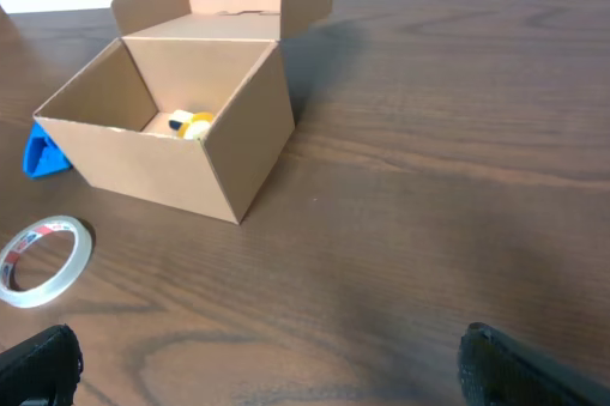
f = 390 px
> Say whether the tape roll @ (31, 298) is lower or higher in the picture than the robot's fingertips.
In the picture, the tape roll @ (31, 298) appears higher than the robot's fingertips.
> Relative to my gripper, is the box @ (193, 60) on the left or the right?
Left!
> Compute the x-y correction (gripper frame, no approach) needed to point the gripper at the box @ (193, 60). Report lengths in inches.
The alignment correction needed for the box @ (193, 60) in gripper coordinates is 3.0 in to the left and 1.9 in up.
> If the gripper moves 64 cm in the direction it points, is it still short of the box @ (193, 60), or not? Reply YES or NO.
NO
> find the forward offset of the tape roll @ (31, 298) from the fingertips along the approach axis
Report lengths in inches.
It's 8.0 in.
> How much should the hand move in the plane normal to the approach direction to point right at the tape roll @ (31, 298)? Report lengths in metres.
Shift 0.207 m to the left and 0.137 m down.
